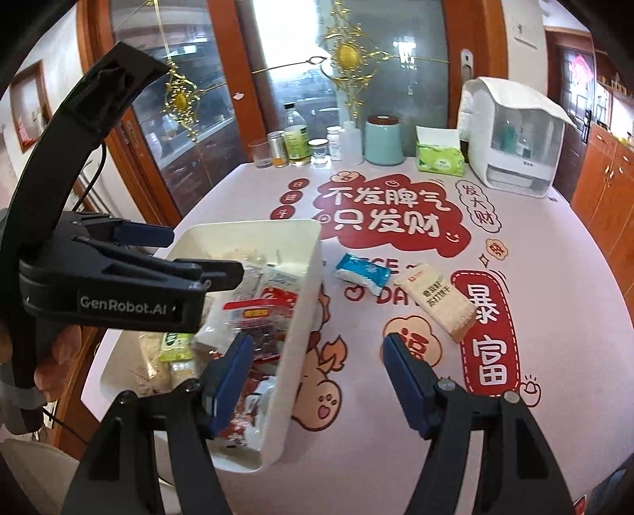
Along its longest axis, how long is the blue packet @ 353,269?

3in

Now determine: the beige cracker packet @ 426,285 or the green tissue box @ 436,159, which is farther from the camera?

the green tissue box

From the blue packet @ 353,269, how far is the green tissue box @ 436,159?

17in

